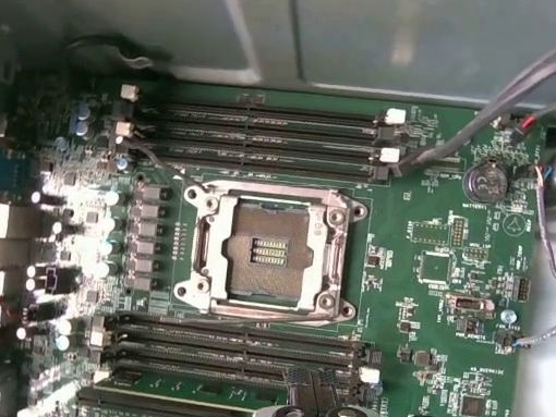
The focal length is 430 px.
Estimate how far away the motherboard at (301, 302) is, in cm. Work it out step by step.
Actual size ≈ 29.1 cm
Endpoints: (15, 280), (524, 320)
Size in the image = √((524 − 15)² + (320 − 280)²) = 511 px
Distance = focal length × actual size ÷ size in the image = 430 × 29.1 ÷ 511 = 24.5 cm
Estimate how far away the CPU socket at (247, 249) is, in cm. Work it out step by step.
Actual size ≈ 8.4 cm
Endpoints: (193, 243), (343, 260)
Size in the image = √((343 − 193)² + (260 − 243)²) = 151 px
Distance = focal length × actual size ÷ size in the image = 430 × 8.4 ÷ 151 = 23.9 cm
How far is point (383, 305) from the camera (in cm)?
23.8
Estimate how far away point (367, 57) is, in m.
0.20
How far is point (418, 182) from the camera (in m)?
0.24
